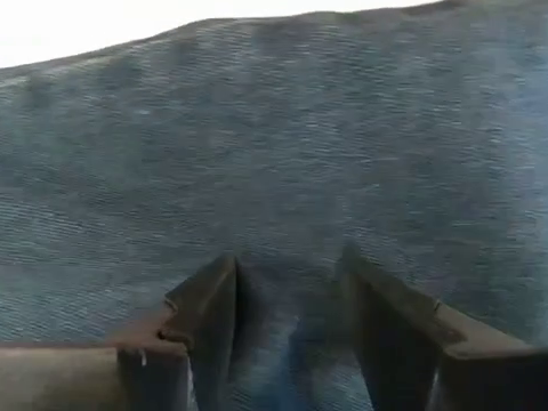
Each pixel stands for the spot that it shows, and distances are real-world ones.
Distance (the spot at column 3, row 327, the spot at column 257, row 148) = 93 mm.
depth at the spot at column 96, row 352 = 34 mm.
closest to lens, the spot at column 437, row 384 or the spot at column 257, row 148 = The spot at column 437, row 384.
